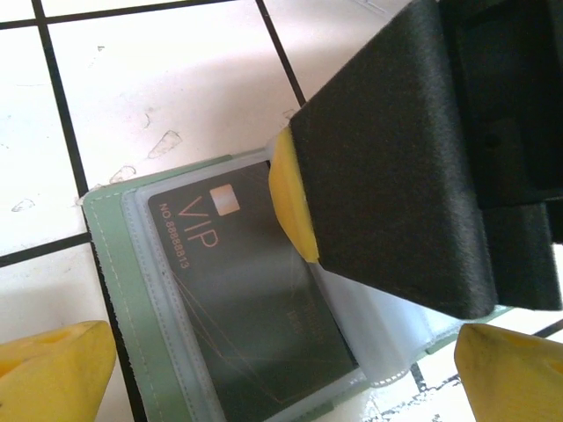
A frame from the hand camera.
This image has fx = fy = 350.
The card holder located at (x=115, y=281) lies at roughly 12 cm from the camera.
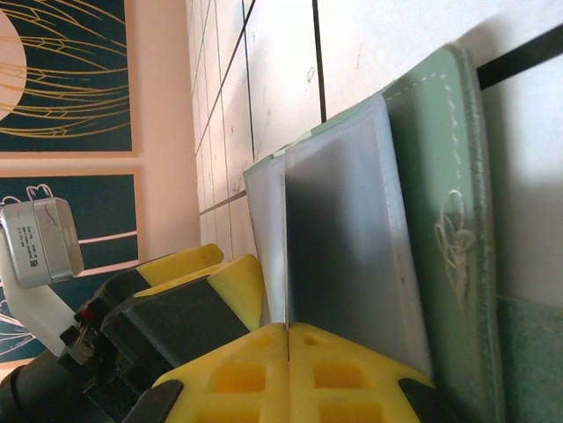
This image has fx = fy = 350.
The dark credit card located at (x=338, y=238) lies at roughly 10 cm from the camera.
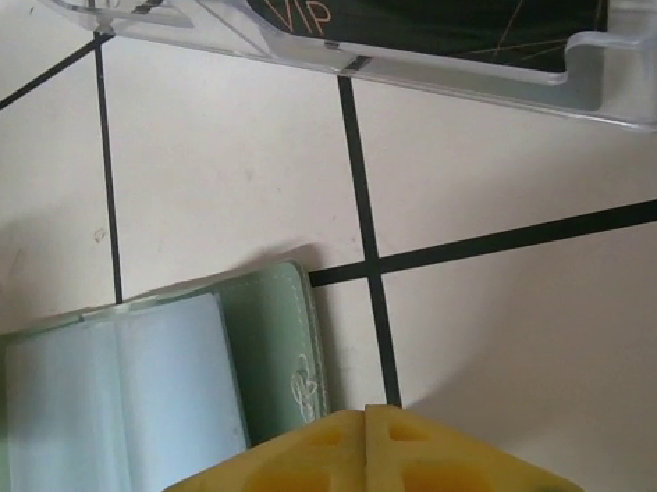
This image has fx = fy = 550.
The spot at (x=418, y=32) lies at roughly 11 cm from the camera.
